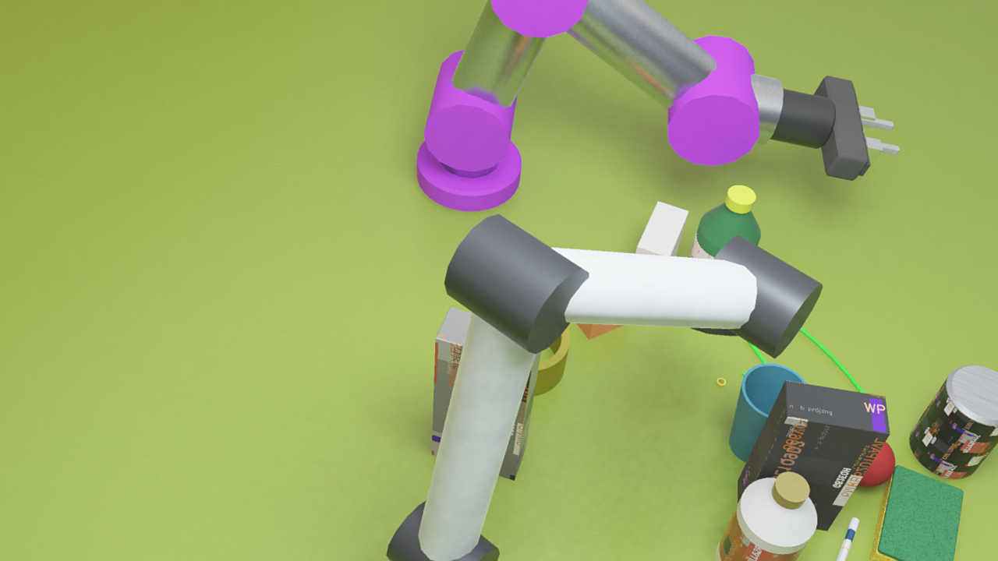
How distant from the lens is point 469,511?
2.556 ft

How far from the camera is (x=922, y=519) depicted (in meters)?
1.007

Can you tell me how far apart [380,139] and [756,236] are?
1.740 feet

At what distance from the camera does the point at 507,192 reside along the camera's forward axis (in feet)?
4.243

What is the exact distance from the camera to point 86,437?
1039mm

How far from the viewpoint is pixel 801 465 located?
3.103 ft

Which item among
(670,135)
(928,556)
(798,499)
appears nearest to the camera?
(798,499)

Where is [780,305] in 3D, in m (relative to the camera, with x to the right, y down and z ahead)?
(0.197, 0.017, 0.715)

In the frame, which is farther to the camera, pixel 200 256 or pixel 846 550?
pixel 200 256

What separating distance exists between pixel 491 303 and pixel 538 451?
17.97 inches

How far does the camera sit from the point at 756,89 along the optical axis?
1.155 meters

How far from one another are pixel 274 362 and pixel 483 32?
0.433m

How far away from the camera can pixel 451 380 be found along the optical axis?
0.945m

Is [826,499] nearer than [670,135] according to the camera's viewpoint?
Yes

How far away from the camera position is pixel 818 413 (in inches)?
35.41

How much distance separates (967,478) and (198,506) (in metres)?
0.795

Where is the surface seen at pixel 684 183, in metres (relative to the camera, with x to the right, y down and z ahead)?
(0.246, -0.129, 1.354)

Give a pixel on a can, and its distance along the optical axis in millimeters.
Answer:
(958, 424), 1013 millimeters

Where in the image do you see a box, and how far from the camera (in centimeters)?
(819,442), 91.5 centimeters
